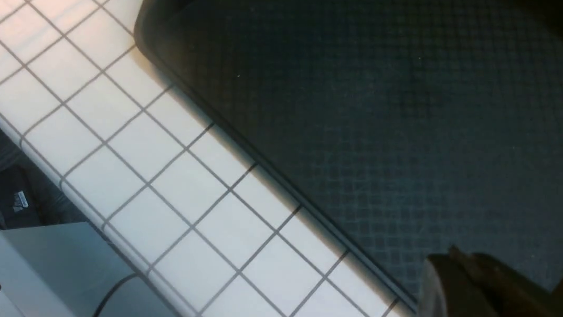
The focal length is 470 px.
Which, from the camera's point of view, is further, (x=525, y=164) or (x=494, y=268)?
(x=525, y=164)

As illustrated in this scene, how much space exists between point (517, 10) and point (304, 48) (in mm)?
198

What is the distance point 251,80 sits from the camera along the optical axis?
0.40 m

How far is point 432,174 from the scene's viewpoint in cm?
37.9

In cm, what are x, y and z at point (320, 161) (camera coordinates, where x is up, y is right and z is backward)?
(-0.2, 3.1, -38.0)

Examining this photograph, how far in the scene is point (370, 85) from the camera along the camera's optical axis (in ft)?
1.33

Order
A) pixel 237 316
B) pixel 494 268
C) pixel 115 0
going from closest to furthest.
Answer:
1. pixel 494 268
2. pixel 237 316
3. pixel 115 0

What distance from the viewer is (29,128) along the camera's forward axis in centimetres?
38.3

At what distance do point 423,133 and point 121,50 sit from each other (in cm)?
26.3

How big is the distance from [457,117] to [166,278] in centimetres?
26.6

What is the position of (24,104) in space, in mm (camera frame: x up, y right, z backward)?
(44, -208, -390)

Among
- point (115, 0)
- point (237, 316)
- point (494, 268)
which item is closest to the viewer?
point (494, 268)

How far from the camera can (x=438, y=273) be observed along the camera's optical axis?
0.10 metres

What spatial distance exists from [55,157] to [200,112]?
4.65 inches

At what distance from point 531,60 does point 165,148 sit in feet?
1.06

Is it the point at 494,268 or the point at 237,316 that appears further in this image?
the point at 237,316

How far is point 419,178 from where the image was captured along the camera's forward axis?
0.38 meters

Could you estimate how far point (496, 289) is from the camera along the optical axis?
90 millimetres

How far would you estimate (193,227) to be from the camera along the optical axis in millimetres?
361

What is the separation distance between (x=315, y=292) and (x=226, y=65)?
0.654ft

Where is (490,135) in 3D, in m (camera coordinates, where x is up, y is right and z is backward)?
(0.019, 0.172, -0.393)

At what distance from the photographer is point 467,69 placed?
41.4cm
